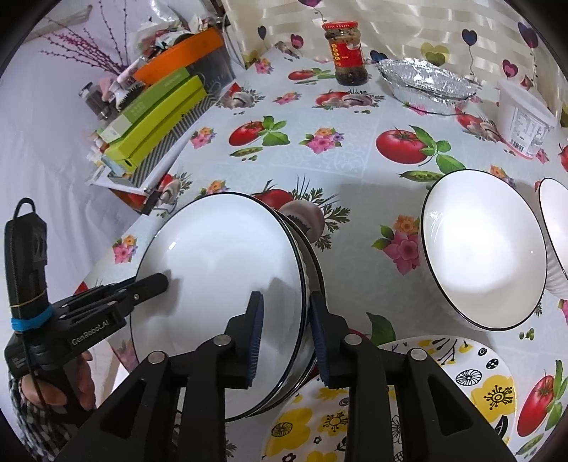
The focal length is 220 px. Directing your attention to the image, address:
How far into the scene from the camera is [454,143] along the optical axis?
7.83 inches

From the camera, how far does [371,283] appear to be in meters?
0.168

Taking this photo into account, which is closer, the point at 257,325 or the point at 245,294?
the point at 257,325

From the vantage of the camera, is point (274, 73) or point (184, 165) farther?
point (274, 73)

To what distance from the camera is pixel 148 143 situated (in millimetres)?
379

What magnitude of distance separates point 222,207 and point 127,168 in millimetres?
435

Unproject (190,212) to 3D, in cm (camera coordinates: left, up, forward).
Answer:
(8.0, 2.5, 17.6)

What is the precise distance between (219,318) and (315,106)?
344mm

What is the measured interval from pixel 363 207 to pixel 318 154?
99 millimetres

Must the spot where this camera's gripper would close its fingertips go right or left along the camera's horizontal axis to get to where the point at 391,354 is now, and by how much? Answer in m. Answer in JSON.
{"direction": "right", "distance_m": 0.041}

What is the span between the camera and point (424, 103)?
0.220 m

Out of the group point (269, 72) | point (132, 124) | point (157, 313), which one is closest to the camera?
point (157, 313)

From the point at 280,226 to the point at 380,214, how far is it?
0.110m

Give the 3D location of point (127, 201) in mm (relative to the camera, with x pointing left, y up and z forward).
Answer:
(791, 201, 887)

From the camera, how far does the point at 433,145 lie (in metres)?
0.208

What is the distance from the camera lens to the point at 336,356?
7.1 centimetres

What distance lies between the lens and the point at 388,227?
18.4 centimetres

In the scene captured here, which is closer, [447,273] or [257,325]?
[257,325]

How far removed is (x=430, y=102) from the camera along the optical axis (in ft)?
0.689

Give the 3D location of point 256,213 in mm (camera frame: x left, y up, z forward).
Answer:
(19, 20, 152)

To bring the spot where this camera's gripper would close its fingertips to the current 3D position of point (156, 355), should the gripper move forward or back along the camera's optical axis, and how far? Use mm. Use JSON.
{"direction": "back", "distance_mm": 65}

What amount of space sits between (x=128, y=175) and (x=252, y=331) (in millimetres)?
561

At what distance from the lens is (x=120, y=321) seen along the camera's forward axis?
0.369 feet

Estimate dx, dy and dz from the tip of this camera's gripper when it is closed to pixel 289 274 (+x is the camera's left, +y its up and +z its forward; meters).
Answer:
(-0.003, 0.015, 0.007)

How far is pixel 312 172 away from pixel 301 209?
0.052 m

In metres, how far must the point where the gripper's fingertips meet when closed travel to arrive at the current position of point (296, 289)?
0.010

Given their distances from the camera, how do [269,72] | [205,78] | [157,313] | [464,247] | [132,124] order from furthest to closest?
[205,78], [269,72], [132,124], [157,313], [464,247]
